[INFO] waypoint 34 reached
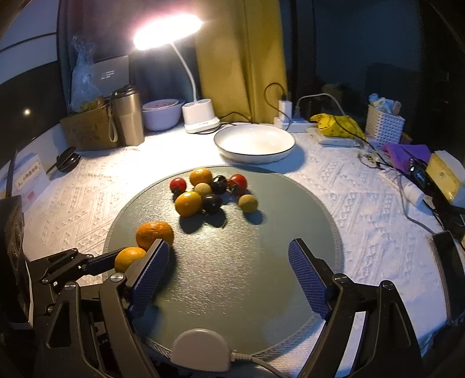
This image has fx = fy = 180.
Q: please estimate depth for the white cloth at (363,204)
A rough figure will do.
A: It's about 24 cm away.
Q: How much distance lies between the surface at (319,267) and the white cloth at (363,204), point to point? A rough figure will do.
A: 24 cm or so.
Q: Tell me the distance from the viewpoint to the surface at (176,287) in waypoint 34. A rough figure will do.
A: It's roughly 16 cm from the lens.
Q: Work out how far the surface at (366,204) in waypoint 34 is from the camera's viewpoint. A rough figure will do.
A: I'd estimate 24 cm.
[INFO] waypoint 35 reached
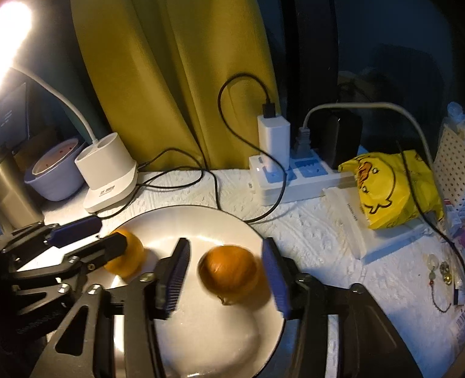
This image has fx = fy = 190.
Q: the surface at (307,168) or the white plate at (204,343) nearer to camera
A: The white plate at (204,343) is the nearer one.
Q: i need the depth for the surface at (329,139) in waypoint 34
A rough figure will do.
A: The camera is 40 cm from the surface at (329,139) in waypoint 34.
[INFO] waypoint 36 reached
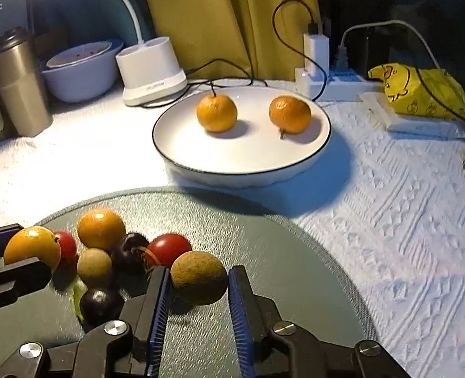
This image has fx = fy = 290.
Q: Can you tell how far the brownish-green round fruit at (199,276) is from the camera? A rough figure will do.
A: It's roughly 11 cm from the lens.
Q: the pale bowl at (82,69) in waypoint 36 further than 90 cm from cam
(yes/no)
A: no
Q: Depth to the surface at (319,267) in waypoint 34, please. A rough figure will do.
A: About 8 cm from the camera.
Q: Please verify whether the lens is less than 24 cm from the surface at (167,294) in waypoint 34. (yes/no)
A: yes
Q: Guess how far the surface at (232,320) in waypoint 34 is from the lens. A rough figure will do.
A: Around 13 cm.
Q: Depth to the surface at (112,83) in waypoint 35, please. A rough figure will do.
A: Its depth is about 19 cm.
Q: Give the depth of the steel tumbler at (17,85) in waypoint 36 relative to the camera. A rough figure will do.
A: The camera is 29 cm from the steel tumbler at (17,85) in waypoint 36.
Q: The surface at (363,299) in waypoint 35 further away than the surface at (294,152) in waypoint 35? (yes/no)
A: no
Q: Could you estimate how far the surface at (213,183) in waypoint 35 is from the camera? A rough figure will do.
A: It's about 25 cm away.
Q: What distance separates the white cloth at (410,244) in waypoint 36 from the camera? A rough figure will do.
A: Estimated at 18 cm.
